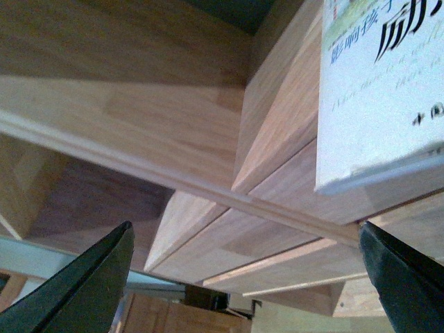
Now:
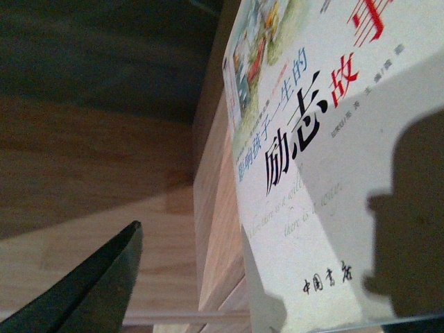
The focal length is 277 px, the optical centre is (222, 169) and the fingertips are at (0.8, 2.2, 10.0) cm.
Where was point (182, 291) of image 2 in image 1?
[221, 170]
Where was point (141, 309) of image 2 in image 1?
[181, 173]
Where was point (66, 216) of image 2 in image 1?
[129, 77]
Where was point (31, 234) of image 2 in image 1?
[98, 82]
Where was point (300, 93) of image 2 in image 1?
out of view
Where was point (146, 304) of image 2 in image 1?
[187, 170]
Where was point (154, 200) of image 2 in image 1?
[207, 90]
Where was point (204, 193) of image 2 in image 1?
[259, 91]
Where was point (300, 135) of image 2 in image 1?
out of view
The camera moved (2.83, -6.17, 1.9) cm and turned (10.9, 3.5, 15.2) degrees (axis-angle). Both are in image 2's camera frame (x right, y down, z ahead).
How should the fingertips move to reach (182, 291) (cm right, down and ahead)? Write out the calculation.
Same point in image 1: (221, 170)
Lens distortion: small
Corrected for the turn = (221, 170) rotated by (-10.9, -3.5, -15.2) degrees = (211, 225)
Parallax in y = 225 − 291 = -66 px
Pixels from centre = 225 − 169 = 56 px
Depth = (focal length × move down − pixels from centre × move ahead) / parallax = (277 × (-6.17) − 56 × 1.9) / (-66) = (-1709.09 − 106.4) / (-66) = -1815.49 / (-66) = 27.5 cm
Right of the camera = (x − centre x) × depth / focal length = (182 − 222) × 27.5 / 277 = -4.0 cm
Down from the camera = (y − centre y) × depth / focal length = (291 − 169) × 27.5 / 277 = 12.1 cm
From the fingertips = (right, down, depth) − fingertips = (-4.0, 12.1, 27.5) − (0.8, 2.2, 10.0) = (-4.8, 9.9, 17.5) cm
If I closed now, would that point be between the fingertips? no
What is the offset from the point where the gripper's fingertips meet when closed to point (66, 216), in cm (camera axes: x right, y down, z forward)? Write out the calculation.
Same point in image 1: (129, 77)
Lens distortion: small
Corrected for the turn = (129, 77) rotated by (-10.9, -3.5, -15.2) degrees = (100, 160)
Parallax in y = 160 − 216 = -56 px
Pixels from centre = 160 − 169 = -9 px
Depth = (focal length × move down − pixels from centre × move ahead) / parallax = (277 × (-6.17) − (-9) × 1.9) / (-56) = (-1709.09 − (-17.1)) / (-56) = -1691.99 / (-56) = 30.2 cm
Right of the camera = (x − centre x) × depth / focal length = (66 − 222) × 30.2 / 277 = -17.0 cm
Down from the camera = (y − centre y) × depth / focal length = (216 − 169) × 30.2 / 277 = 5.1 cm
From the fingertips = (right, down, depth) − fingertips = (-17.0, 5.1, 30.2) − (0.8, 2.2, 10.0) = (-17.8, 2.9, 20.2) cm
If I closed now, would that point be between the fingertips? no
